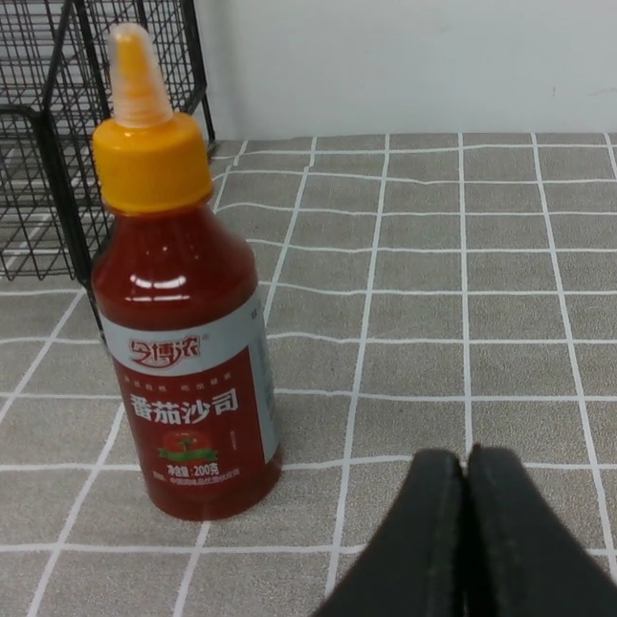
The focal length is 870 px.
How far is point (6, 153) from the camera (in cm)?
55.7
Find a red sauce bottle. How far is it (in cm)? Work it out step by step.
Location: (177, 302)
Edges: (93, 284), (253, 257)
Apparent span = √((253 - 93)² + (284 - 257)²) = 162 px
Real span ≈ 5.1 cm
Distance from the camera = focal length × real span / apparent span = 870 × 5.1 / 162 = 27.4 cm
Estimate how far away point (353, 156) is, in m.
0.569
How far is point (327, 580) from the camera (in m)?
0.304
